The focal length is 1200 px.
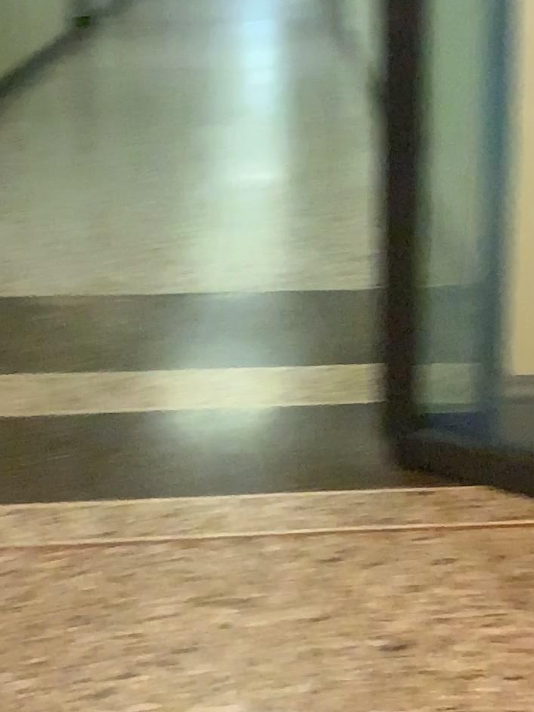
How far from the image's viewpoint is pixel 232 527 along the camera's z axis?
2.89 meters

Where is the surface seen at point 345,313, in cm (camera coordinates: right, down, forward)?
(27, -15, 416)

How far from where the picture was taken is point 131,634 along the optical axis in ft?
8.28

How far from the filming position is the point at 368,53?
2.83 metres

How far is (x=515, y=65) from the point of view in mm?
2825

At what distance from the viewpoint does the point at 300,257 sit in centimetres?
472

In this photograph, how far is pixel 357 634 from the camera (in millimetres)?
2484

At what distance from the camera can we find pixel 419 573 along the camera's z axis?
2684mm

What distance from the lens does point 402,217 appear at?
9.53ft

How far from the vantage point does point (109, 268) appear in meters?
4.72

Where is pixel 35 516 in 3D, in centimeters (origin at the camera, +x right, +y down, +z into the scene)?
(-54, 37, 297)

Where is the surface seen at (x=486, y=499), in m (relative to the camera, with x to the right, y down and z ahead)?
(0.54, 0.35, 2.97)

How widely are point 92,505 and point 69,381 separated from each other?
0.77 m
